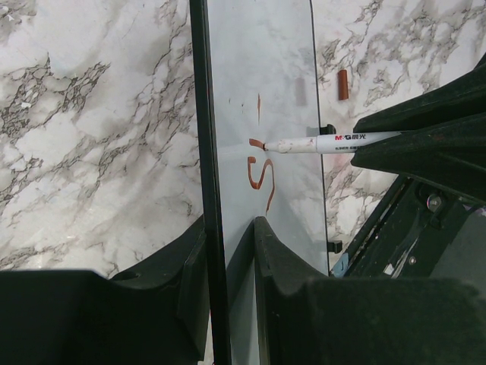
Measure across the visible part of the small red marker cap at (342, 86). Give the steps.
Actual size: about 4.2 cm
Endpoints: (342, 69), (342, 99)
Size in pixels = 99 - 69 = 30 px
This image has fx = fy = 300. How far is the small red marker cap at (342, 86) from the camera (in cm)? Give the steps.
Depth = focal length * actual size / size in pixels = 300 * 4.2 / 30 = 42.0 cm
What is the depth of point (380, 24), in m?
0.443
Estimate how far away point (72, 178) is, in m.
0.307
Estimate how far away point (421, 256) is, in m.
0.462
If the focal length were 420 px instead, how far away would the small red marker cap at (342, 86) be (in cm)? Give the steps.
Depth = focal length * actual size / size in pixels = 420 * 4.2 / 30 = 58.8 cm
